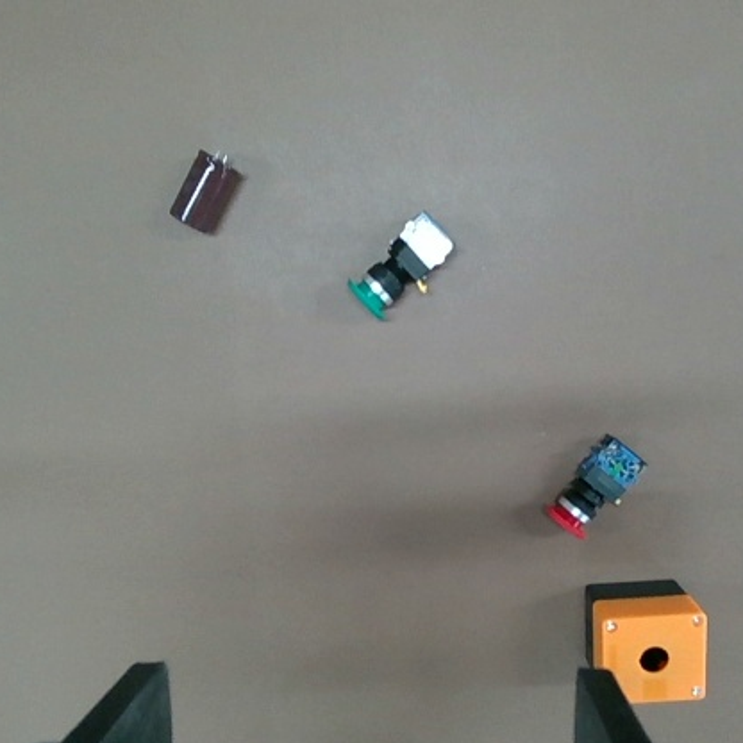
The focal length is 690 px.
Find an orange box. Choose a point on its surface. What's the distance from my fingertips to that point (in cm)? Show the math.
Where the fingertips would meet: at (378, 683), depth ≈ 16.4 cm
Orange box: at (647, 629), depth ≈ 50.7 cm
Ahead = object depth − fingertip depth = 50.7 − 16.4 = 34.3 cm
Right of the fingertips ≈ 17.5 cm
Down from the fingertips ≈ 8.6 cm
Distance = √(ahead² + right² + down²) = √(34.3² + 17.5² + 8.6²) = 39.5 cm
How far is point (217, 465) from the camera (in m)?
0.551
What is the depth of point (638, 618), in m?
0.507
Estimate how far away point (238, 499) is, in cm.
55.7
